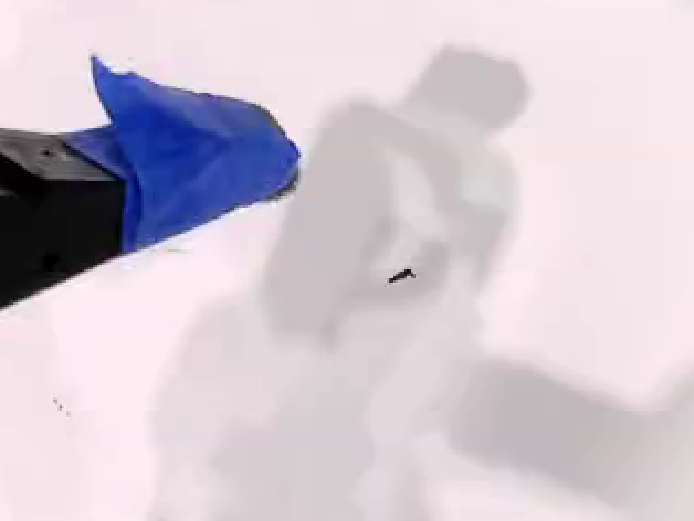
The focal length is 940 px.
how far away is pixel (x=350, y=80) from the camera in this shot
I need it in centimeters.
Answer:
Depth: 16.1 centimeters.
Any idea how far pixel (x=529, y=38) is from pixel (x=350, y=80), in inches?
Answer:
Estimated: 1.3 inches.
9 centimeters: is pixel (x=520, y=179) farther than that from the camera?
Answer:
yes
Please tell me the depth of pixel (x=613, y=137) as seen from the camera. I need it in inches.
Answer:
It's 5.3 inches away.
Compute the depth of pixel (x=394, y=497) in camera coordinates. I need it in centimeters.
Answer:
Close to 15.8 centimeters.
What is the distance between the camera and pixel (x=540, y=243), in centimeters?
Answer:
14.1 centimeters.
